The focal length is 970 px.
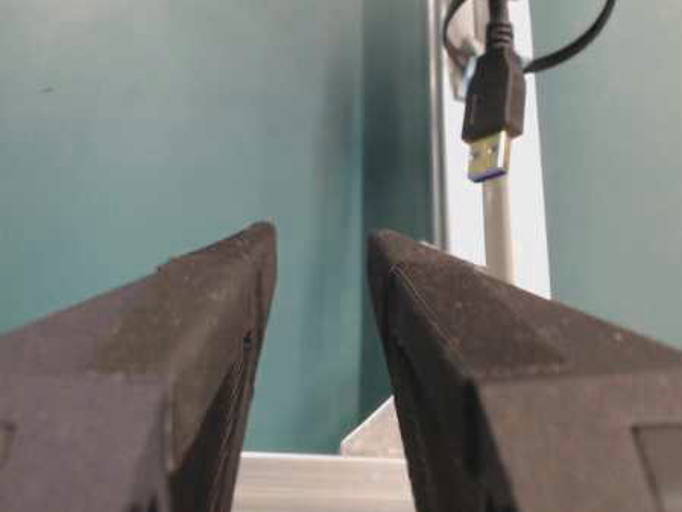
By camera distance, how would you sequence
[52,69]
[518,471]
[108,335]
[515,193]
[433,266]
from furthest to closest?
1. [52,69]
2. [515,193]
3. [433,266]
4. [108,335]
5. [518,471]

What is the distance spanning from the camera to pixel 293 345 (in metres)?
0.30

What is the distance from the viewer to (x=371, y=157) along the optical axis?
32.4cm

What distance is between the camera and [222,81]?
329mm

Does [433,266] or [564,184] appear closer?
[433,266]

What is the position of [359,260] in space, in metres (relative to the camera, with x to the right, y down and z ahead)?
(0.006, 0.001, 0.310)

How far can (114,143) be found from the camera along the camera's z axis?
0.32 m

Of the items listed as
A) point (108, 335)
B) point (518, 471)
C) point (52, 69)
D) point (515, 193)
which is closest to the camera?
point (518, 471)

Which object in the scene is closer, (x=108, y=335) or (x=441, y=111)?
(x=108, y=335)

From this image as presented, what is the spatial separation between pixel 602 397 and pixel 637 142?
279 mm

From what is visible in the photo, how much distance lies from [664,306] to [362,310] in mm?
98

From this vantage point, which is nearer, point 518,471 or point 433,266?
point 518,471

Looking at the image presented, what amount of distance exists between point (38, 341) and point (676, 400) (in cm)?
5.5

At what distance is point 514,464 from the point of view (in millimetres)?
70

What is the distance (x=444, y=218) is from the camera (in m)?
0.29

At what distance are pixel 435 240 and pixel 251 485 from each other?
0.10 metres

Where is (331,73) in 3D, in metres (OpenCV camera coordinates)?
(-0.003, -0.064, 0.335)

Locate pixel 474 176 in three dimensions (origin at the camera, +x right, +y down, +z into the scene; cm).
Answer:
(3.6, -2.2, 26.4)

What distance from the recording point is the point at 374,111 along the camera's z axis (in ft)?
1.09

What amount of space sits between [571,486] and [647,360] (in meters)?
0.02

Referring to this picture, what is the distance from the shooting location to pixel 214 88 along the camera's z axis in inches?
12.90

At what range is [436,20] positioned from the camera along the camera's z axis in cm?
33.3
